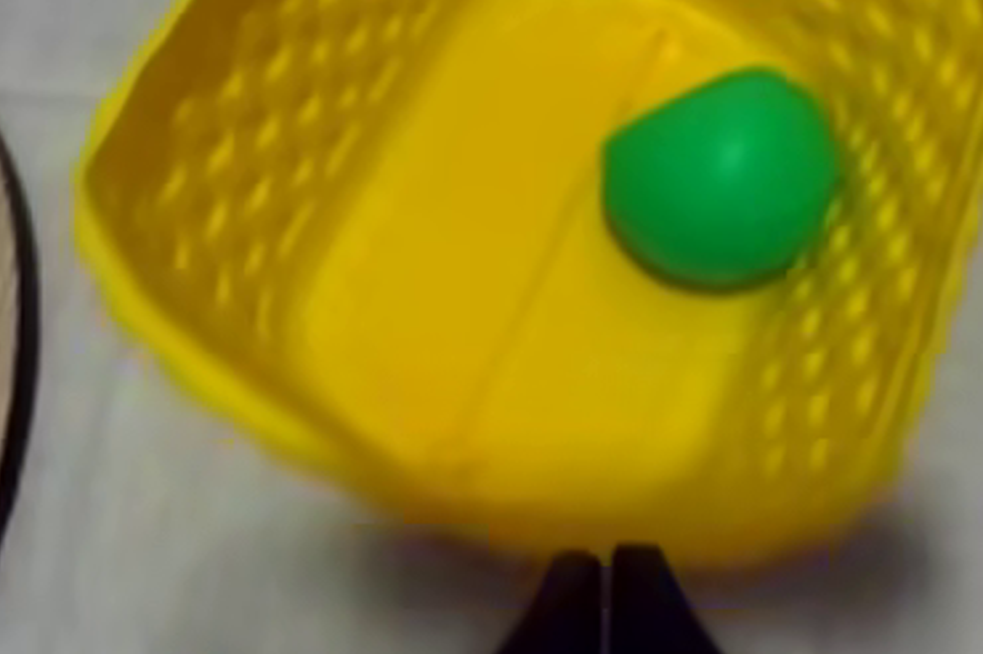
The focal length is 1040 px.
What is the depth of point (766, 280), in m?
0.285
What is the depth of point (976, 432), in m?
0.310
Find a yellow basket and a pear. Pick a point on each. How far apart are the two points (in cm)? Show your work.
Yellow basket: at (203, 112), depth ≈ 23.1 cm
Pear: at (721, 176), depth ≈ 26.2 cm
Gap in the image plane ≈ 12.8 cm
Depth gap = 26.2 - 23.1 = 3.1 cm
Distance = √(gap in the image plane² + depth gap²) = √(12.8² + 3.1²) = 13.2 cm
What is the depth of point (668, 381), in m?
0.303
